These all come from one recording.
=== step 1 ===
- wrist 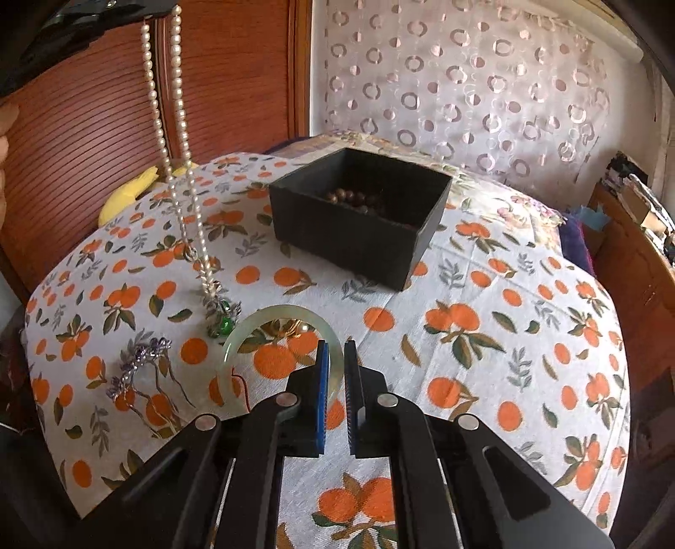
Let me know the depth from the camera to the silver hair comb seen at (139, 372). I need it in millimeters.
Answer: Around 136 mm
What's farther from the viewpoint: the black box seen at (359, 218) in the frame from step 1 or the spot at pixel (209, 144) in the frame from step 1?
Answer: The spot at pixel (209, 144) in the frame from step 1
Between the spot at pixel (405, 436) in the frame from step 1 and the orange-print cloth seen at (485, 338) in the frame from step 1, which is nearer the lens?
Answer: The spot at pixel (405, 436) in the frame from step 1
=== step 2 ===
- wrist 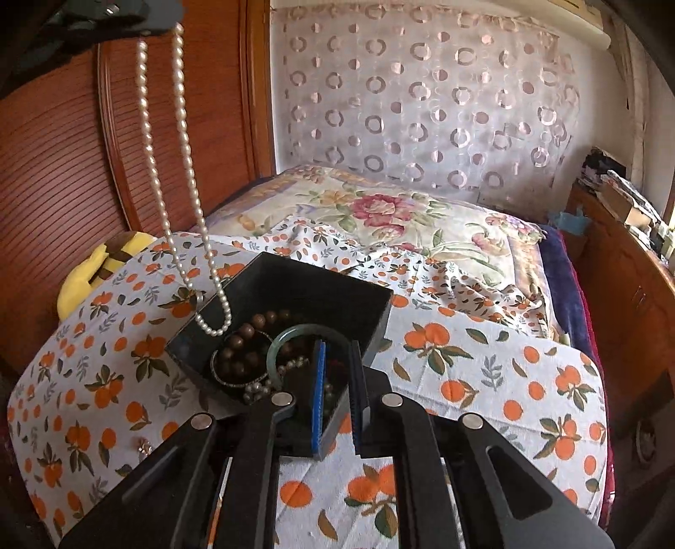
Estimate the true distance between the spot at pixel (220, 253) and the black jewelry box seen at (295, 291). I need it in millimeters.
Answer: Around 167 mm
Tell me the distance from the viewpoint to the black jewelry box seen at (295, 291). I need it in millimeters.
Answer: Around 233 mm
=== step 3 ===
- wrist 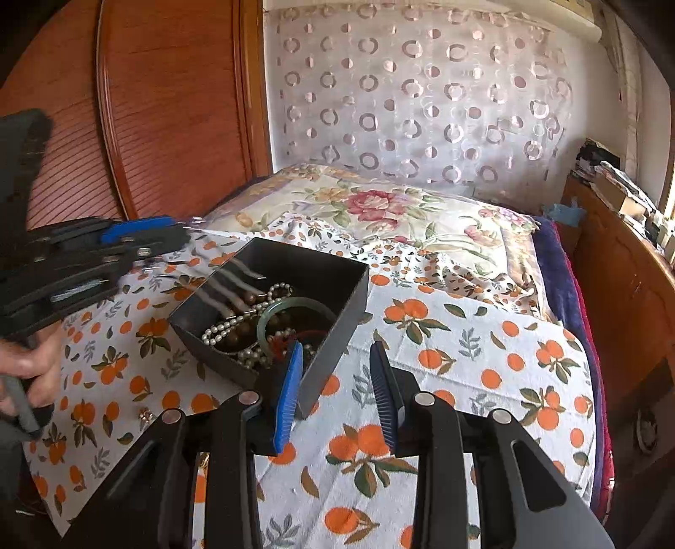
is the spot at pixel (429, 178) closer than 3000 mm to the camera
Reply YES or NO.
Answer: YES
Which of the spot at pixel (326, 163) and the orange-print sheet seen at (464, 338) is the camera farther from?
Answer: The spot at pixel (326, 163)
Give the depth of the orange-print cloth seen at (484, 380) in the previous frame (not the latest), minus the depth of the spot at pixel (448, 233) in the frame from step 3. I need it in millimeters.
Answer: -693 mm
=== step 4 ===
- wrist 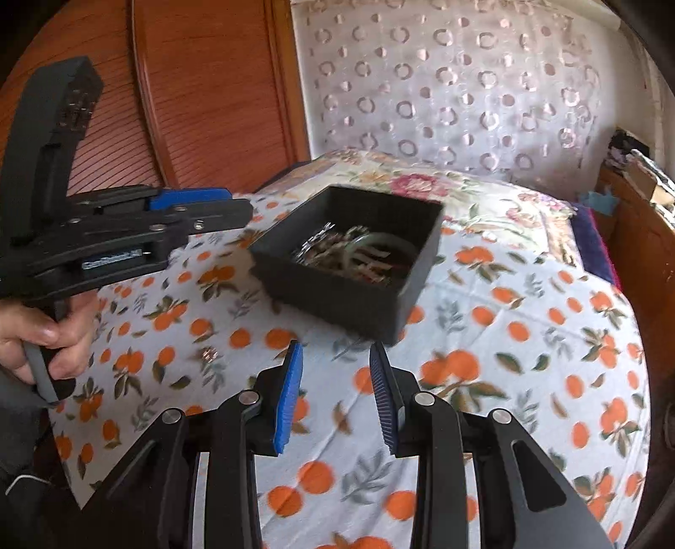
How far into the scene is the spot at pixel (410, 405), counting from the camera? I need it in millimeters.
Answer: Around 76 mm
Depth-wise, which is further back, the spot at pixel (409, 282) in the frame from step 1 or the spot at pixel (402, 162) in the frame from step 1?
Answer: The spot at pixel (402, 162) in the frame from step 1
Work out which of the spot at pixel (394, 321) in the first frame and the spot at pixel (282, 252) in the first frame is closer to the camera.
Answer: The spot at pixel (394, 321) in the first frame
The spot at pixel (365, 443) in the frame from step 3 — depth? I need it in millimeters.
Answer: Around 161 mm
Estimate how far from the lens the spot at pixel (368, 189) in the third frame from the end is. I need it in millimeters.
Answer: Around 1187 mm
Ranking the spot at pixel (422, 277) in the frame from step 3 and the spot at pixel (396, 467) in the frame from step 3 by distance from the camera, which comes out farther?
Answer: The spot at pixel (422, 277) in the frame from step 3
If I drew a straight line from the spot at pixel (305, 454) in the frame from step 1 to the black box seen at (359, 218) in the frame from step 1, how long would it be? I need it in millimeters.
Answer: Around 142 mm
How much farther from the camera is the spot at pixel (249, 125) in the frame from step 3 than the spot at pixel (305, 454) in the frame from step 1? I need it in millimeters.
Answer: 1028 mm
